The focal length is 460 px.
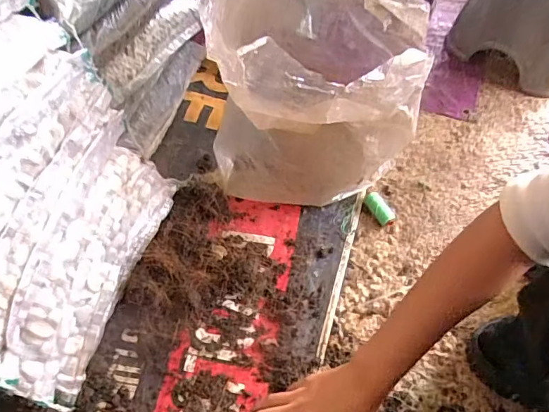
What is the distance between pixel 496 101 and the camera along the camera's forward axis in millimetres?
803

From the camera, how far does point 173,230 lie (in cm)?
62.7

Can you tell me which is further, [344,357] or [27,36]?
[344,357]

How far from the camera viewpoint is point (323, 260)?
0.640 m

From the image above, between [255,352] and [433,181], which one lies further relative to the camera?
[433,181]

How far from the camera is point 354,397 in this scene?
16.82 inches

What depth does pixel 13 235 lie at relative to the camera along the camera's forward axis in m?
0.452

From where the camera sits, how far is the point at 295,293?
24.08 inches

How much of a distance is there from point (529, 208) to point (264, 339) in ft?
1.146

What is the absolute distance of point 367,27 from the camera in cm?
55.9

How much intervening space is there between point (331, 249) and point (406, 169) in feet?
0.636

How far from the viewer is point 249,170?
0.650m

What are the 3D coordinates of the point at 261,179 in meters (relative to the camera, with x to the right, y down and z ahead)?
(-0.018, -0.033, 0.639)

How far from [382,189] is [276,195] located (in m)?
0.178

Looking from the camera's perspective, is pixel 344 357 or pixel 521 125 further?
pixel 521 125

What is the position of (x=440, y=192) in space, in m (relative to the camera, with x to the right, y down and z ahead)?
(0.257, -0.017, 0.705)

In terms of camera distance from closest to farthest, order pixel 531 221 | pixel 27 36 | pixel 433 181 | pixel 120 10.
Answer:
pixel 531 221, pixel 27 36, pixel 120 10, pixel 433 181

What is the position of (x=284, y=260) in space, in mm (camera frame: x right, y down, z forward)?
(14, 81, 643)

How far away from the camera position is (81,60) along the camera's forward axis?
493mm

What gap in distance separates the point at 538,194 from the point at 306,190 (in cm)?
30.9

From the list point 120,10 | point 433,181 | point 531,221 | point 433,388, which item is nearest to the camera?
point 531,221

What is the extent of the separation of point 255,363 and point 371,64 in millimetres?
425

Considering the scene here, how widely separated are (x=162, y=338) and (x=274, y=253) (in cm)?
19.3
